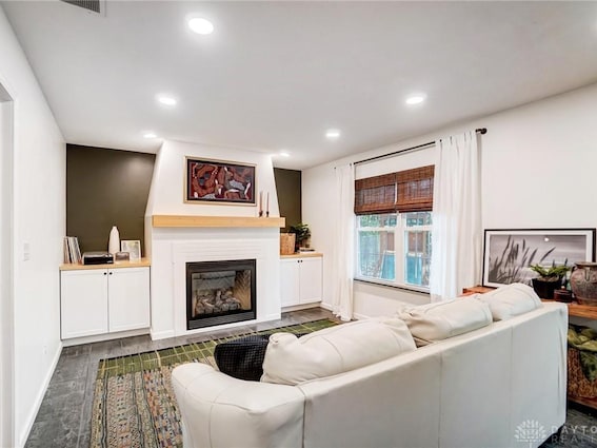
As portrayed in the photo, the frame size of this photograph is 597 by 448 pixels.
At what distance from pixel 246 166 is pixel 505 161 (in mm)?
3073

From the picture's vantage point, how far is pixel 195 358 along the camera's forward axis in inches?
127

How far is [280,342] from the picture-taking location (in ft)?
3.79

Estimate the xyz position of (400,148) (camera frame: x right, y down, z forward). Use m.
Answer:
(1.28, -0.95, 4.02)

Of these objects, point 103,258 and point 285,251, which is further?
point 285,251

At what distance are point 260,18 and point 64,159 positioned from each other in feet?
11.8

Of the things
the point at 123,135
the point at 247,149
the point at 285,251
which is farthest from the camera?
the point at 285,251

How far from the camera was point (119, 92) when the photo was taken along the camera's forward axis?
2.52 m

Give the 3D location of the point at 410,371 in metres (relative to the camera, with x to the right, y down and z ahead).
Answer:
(0.42, 0.56, 1.21)

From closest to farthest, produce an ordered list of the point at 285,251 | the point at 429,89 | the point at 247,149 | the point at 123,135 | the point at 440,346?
the point at 440,346
the point at 429,89
the point at 123,135
the point at 247,149
the point at 285,251

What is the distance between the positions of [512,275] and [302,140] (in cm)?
263

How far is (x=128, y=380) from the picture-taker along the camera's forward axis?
109 inches

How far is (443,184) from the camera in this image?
3.45 meters

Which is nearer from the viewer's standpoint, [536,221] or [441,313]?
[441,313]

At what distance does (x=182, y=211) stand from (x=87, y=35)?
96.8 inches

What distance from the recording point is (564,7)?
1629 millimetres

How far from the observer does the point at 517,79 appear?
7.77 feet

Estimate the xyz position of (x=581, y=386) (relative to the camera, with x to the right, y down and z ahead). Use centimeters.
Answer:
(201, 115, 229)

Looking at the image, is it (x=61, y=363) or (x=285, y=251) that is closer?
(x=61, y=363)

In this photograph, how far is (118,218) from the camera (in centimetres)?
440

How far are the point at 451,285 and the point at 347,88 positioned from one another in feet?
7.41

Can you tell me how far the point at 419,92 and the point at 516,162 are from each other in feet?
3.85

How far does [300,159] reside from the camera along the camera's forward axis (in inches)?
198
